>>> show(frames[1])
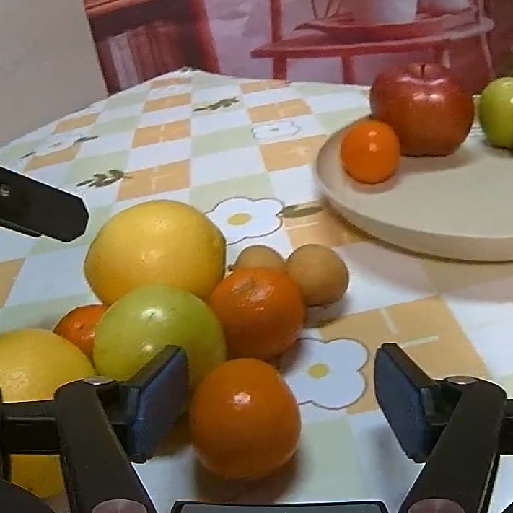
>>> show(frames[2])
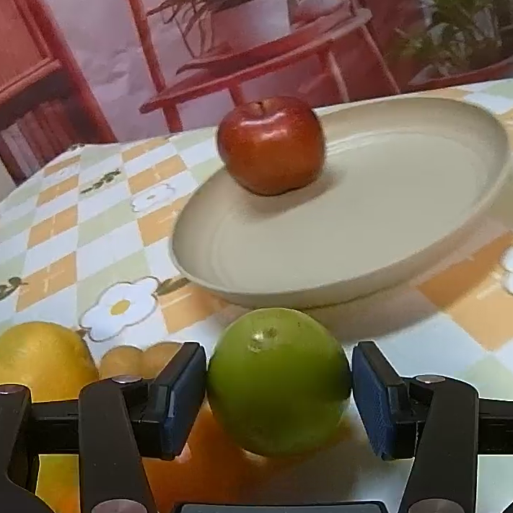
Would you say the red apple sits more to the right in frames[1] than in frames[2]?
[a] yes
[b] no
a
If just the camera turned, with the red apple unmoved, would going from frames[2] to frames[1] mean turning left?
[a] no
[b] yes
b
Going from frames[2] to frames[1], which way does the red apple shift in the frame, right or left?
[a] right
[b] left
a
